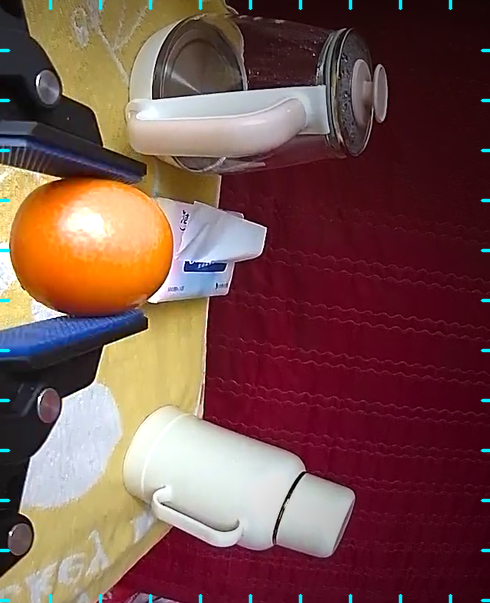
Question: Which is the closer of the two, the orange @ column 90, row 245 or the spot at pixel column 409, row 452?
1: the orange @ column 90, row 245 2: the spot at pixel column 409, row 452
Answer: 1

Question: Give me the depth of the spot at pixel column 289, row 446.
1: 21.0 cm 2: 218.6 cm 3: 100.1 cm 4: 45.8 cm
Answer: 3

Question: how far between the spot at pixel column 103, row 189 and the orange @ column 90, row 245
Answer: 1.4 cm

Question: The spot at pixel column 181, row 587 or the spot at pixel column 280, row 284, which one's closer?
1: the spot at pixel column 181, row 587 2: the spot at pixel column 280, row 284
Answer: 2

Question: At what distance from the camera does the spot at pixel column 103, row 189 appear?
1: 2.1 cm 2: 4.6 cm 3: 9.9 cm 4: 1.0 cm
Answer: 3

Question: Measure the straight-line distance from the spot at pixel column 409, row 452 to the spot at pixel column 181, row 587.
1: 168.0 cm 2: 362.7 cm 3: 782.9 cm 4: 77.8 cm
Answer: 4

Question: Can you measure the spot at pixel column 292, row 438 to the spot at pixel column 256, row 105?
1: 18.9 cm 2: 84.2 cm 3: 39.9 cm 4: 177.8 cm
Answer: 2

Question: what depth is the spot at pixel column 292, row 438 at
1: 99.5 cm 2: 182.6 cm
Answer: 1

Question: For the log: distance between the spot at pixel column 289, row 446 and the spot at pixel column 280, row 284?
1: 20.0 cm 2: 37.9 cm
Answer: 2

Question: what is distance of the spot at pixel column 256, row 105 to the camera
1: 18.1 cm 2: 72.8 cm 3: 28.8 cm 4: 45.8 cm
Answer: 3

